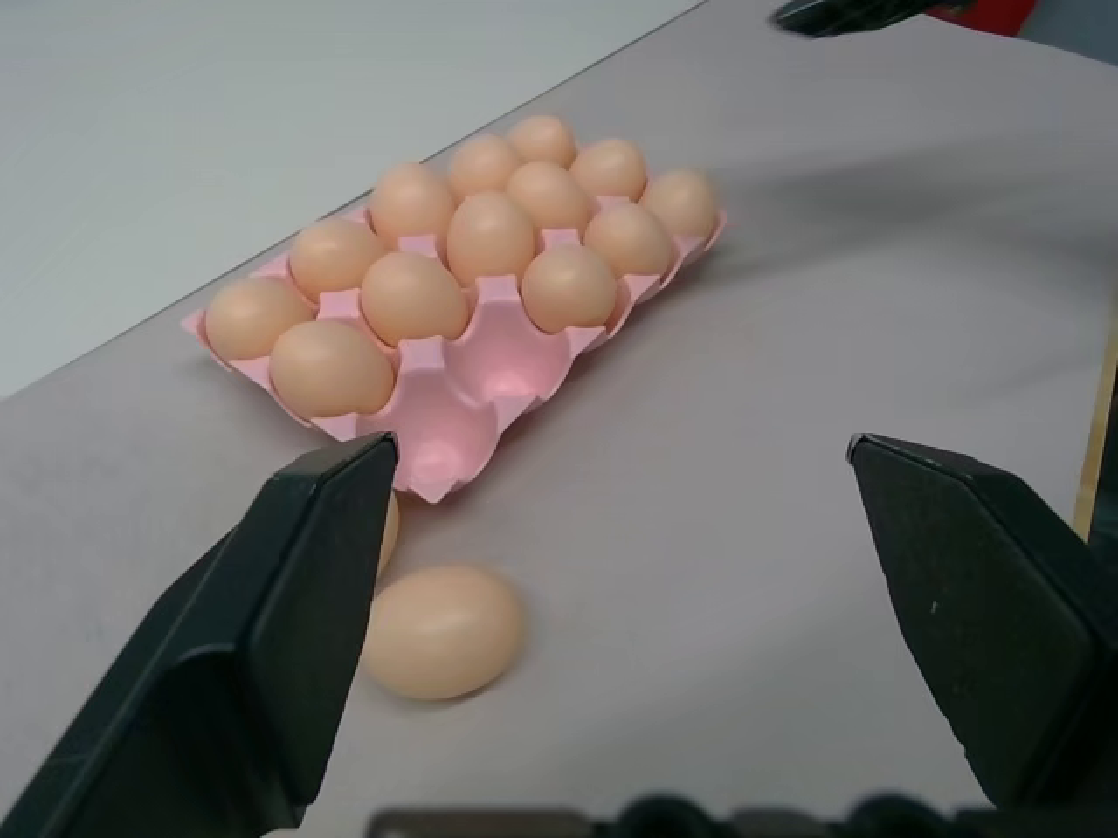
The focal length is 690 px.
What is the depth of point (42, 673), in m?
0.19
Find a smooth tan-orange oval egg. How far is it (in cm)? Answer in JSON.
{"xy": [448, 627], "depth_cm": 18.6}
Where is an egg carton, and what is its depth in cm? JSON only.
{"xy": [463, 388], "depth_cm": 26.0}
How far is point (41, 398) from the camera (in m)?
0.26
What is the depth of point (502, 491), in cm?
24.8
